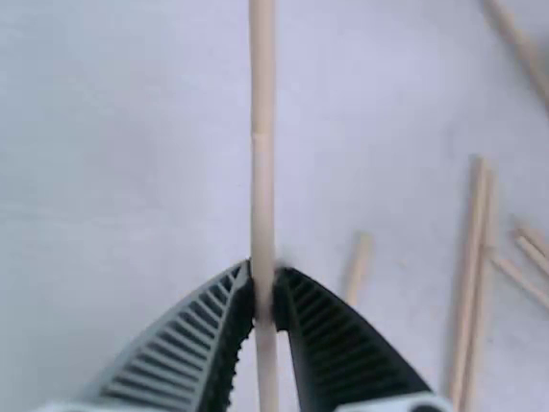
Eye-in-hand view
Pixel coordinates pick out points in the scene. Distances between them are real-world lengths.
[INFO] distance the point at (62,394) to the point at (441,253): 22.4 cm
[INFO] the point at (15,295) compared to the point at (441,253), nearer: The point at (441,253)
[INFO] the point at (62,394) camera depth: 25.3 cm
[INFO] 3D dist the point at (243,302) to the point at (479,50): 16.8 cm
[INFO] the point at (99,264) → the point at (122,370) length: 16.8 cm
[INFO] the point at (122,370) camera range: 8.8 cm
[INFO] measured depth of the point at (479,50): 20.2 cm
